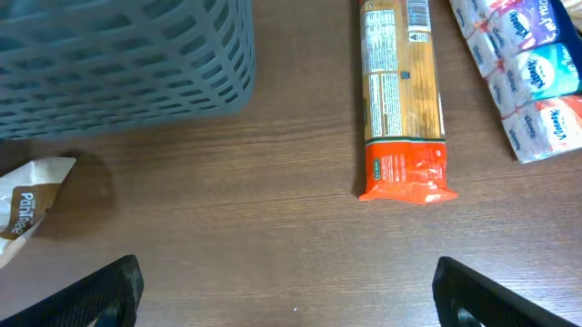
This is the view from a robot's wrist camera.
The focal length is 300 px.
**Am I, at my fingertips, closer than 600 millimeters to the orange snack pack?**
Yes

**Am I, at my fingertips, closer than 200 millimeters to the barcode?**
No

